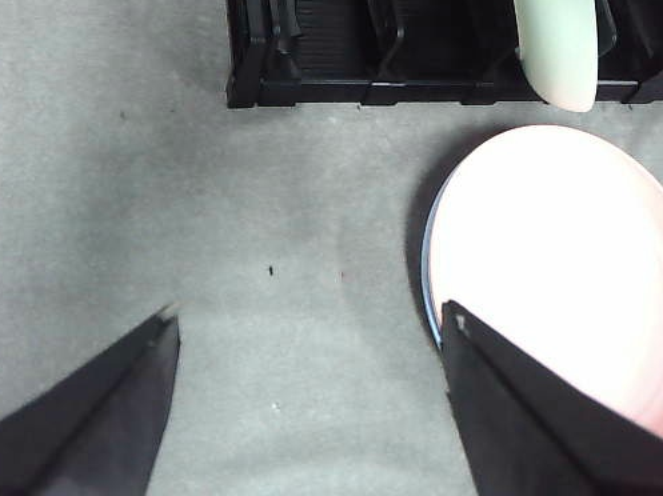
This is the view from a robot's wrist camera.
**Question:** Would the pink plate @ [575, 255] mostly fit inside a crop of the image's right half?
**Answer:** Yes

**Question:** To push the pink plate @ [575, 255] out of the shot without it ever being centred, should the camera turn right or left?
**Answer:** Left

